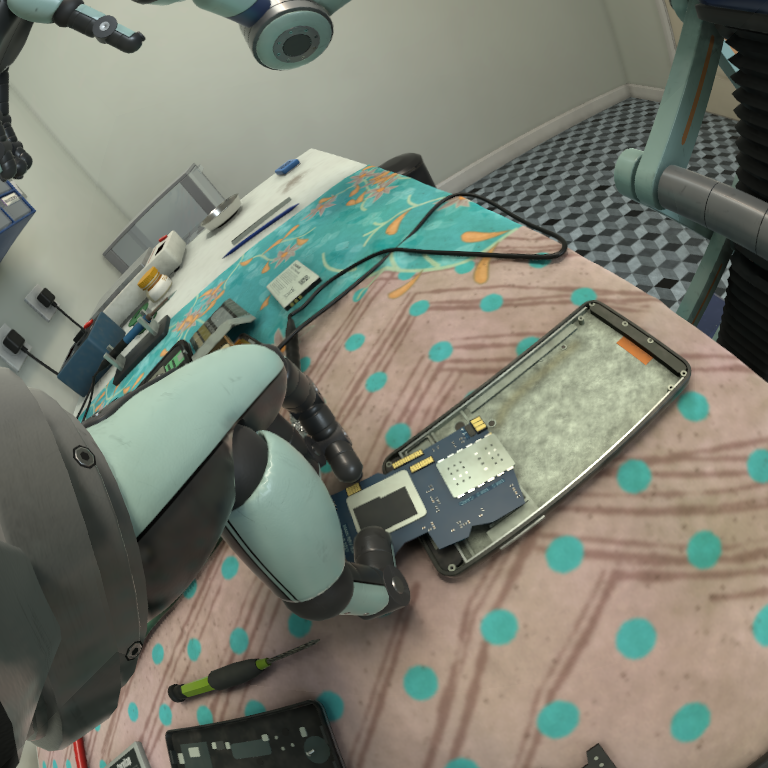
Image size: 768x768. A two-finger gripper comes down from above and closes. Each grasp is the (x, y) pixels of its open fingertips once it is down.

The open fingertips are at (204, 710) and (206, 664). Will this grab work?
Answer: Yes

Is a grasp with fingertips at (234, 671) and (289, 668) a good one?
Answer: No

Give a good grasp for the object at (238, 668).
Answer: [[234, 646], [248, 704]]

